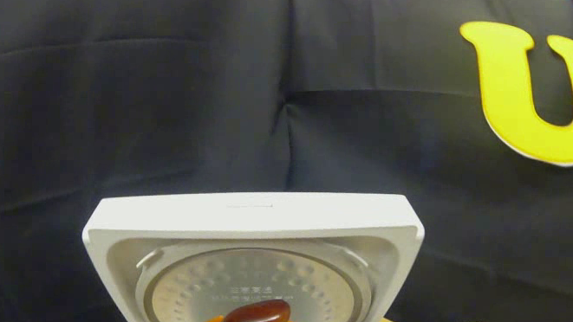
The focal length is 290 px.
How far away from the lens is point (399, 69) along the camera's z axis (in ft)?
1.837

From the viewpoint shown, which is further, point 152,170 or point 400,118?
point 152,170

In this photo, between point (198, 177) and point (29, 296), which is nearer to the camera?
point (29, 296)

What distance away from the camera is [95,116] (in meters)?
0.605

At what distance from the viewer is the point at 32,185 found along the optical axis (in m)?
0.478

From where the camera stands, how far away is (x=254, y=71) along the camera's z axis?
71.7 centimetres

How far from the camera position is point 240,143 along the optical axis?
736 mm

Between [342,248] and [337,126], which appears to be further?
[337,126]

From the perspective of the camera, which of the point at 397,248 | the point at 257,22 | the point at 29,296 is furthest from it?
the point at 257,22

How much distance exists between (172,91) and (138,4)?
1.134 ft

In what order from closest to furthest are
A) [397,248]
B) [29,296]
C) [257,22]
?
[397,248] → [29,296] → [257,22]

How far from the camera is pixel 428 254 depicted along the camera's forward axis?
0.566 m

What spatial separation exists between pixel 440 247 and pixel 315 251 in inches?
21.15

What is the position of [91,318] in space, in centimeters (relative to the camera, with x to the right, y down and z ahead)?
(-45.9, 41.7, 44.5)

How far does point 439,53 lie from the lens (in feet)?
1.679

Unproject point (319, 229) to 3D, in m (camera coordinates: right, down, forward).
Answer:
(0.019, 0.043, 0.150)

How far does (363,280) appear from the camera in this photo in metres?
0.184

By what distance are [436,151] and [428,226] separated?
188 millimetres

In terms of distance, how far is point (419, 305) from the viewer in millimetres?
577

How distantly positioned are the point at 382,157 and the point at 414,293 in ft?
1.286

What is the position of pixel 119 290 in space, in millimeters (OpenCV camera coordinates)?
(-121, 106, 158)

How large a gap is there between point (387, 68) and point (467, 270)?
55.8 cm

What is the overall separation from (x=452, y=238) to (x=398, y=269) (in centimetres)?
49.2
